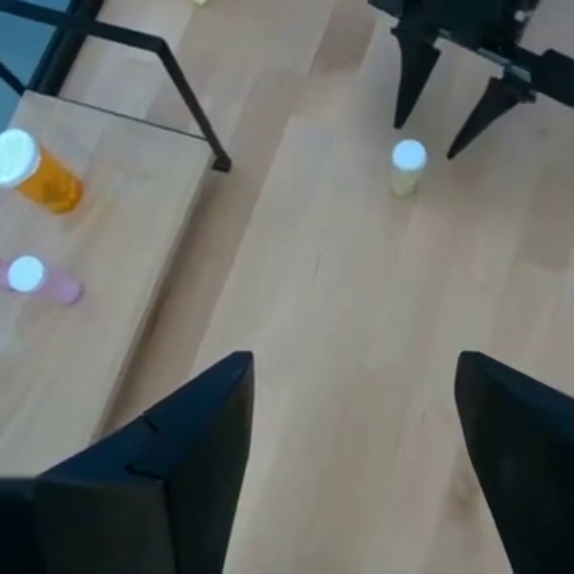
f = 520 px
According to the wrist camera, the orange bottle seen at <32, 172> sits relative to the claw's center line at 0.3 inches up.
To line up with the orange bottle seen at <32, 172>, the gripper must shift left.
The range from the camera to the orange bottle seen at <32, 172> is 15.2 inches.
